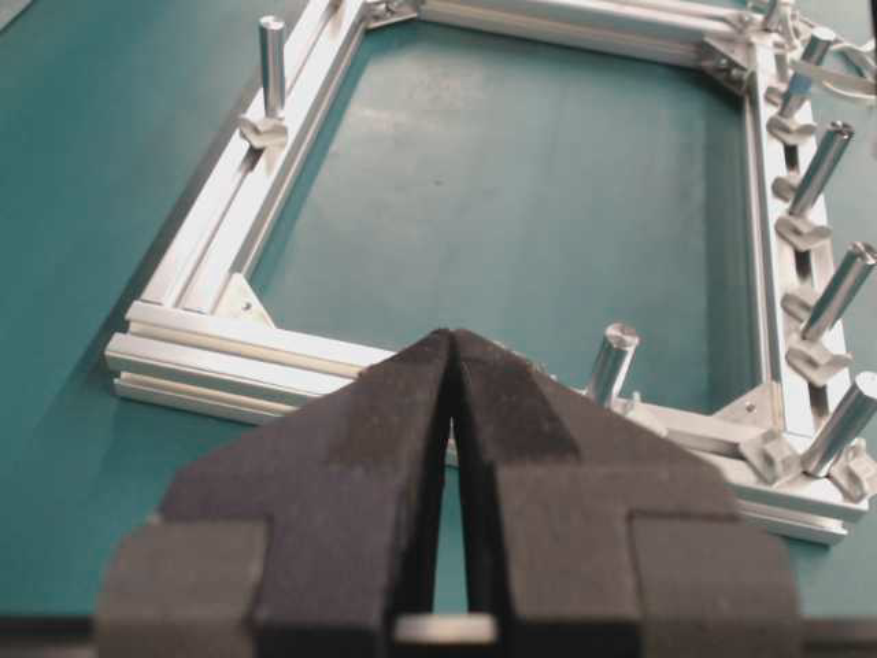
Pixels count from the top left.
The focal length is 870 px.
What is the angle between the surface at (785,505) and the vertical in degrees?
4°
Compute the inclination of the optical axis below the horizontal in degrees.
49°
